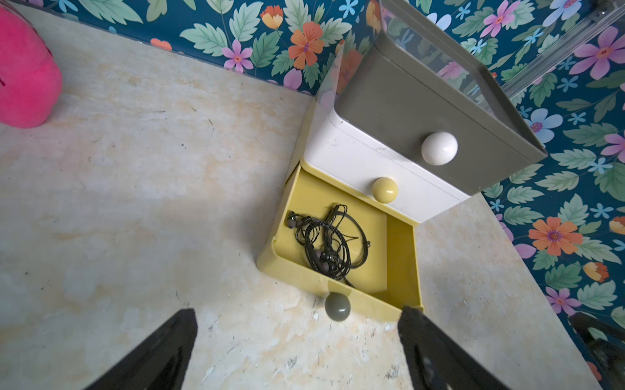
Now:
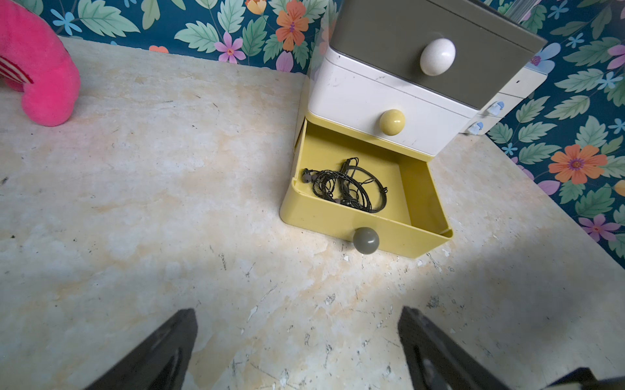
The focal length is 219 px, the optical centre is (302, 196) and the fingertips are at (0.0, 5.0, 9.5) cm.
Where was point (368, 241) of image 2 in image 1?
[339, 309]
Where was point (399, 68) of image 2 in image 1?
[399, 144]
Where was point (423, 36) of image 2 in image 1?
[428, 124]
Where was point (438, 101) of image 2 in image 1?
[434, 181]
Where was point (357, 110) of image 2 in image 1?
[353, 170]
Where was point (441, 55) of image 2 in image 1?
[443, 149]
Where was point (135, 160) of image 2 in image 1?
[112, 180]
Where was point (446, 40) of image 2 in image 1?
[449, 135]
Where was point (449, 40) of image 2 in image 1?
[452, 136]
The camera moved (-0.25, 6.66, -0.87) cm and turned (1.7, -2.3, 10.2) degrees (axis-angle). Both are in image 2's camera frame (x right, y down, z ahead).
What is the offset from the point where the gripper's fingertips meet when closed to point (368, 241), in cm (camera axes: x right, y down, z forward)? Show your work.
In image 1: (339, 309)
Lens distortion: small
Without the rotation = (339, 309) rotated by (-1.7, 2.3, -10.2) degrees = (369, 309)
Shift in y = 309 - 241 = 68 px
Pixels from centre = 309 - 196 = 113 px
Depth = (focal length * move down - pixels from centre * move ahead) / shift = (219 * 6.66 - 113 * (-0.87)) / 68 = (1458.54 - (-98.31)) / 68 = 1556.85 / 68 = 22.9 cm
Right of the camera ≈ 6.9 cm
Down from the camera ≈ 4.4 cm
From the fingertips = (right, down, depth) - fingertips = (6.9, 4.4, 22.9) - (0.0, 5.0, 9.5) = (6.9, -0.6, 13.4) cm
Between the fingers? no
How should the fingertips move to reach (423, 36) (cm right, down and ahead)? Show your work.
In image 1: (428, 124)
Lens distortion: small, but non-square pixels can throw off triangulation
Depth by eye ≈ 20.6 cm
Right of the camera ≈ 11.5 cm
Down from the camera ≈ -14.2 cm
From the fingertips = (right, down, depth) - fingertips = (11.5, -14.2, 20.6) - (0.0, 5.0, 9.5) = (11.5, -19.2, 11.1) cm
Between the fingers? no
